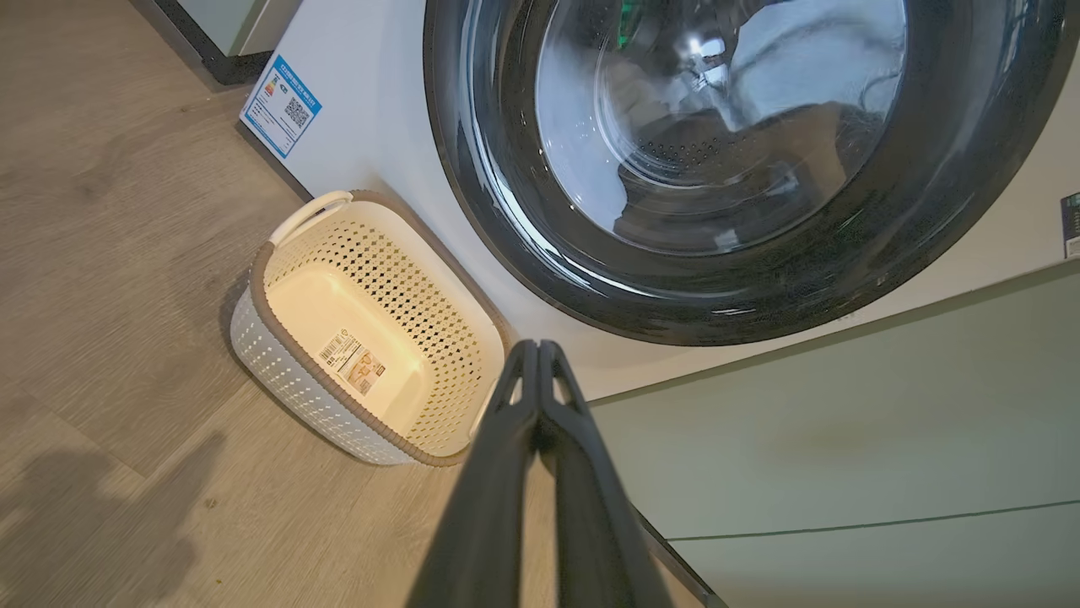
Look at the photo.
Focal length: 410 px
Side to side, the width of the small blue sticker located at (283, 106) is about 7.4 cm.
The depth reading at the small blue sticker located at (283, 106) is 47.9 cm.
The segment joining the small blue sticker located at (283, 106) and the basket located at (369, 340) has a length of 30.3 cm.
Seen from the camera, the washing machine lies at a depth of 39.1 cm.
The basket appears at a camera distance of 55.2 cm.
